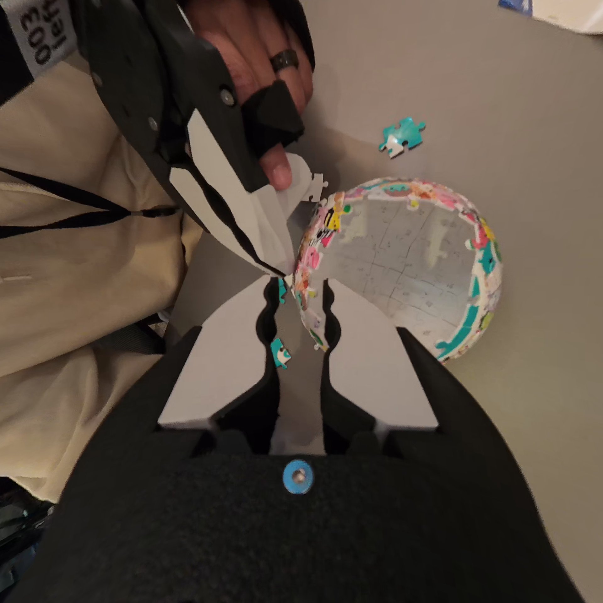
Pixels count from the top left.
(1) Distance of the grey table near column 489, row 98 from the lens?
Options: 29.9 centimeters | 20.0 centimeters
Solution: 20.0 centimeters
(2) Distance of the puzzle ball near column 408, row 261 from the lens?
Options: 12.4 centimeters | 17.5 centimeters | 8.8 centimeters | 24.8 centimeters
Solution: 12.4 centimeters
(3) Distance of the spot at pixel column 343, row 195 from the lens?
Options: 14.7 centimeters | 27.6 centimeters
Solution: 14.7 centimeters
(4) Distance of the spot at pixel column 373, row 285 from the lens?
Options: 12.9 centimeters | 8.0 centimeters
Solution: 12.9 centimeters
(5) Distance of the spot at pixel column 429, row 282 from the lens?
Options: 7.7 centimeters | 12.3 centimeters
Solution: 12.3 centimeters
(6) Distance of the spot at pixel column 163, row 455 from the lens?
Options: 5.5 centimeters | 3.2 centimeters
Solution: 5.5 centimeters
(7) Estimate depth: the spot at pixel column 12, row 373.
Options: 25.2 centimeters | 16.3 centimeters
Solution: 25.2 centimeters
